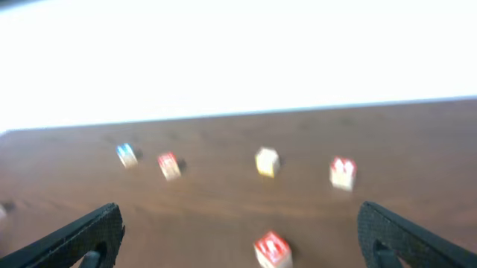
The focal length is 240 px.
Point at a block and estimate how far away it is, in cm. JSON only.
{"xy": [272, 249], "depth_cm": 28.0}
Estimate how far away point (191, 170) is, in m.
0.484
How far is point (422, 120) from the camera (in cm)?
49.1
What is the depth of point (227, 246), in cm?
32.6
